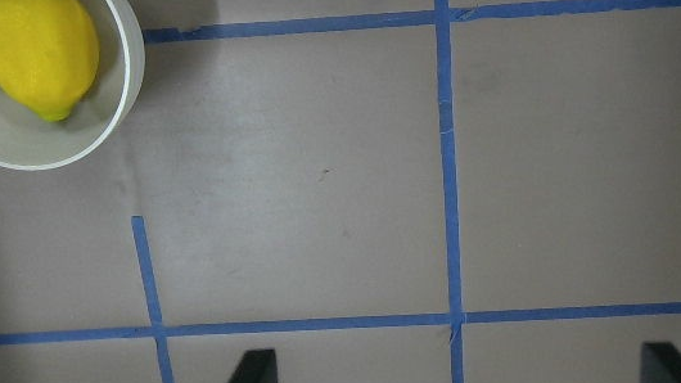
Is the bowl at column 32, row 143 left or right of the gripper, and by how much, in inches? 10.9 inches to the left
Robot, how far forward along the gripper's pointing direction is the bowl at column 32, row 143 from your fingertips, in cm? Roughly 25.4 centimeters
